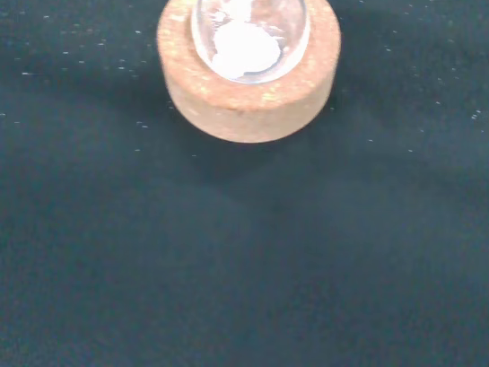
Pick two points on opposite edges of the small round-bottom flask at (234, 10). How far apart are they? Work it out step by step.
Real size ≈ 4.7 cm
Edge pixels: (193, 10), (306, 10)
Size in the image = 306 - 193 = 113 px
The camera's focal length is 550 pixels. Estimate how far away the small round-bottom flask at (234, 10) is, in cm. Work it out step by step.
Depth = focal length × real size / size in the image = 550 × 4.7 / 113 = 22.9 cm
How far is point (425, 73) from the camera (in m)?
0.273
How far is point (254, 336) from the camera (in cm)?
21.1
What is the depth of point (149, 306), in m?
0.213
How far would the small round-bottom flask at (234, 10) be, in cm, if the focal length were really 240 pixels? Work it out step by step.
Depth = focal length × real size / size in the image = 240 × 4.7 / 113 = 10.0 cm
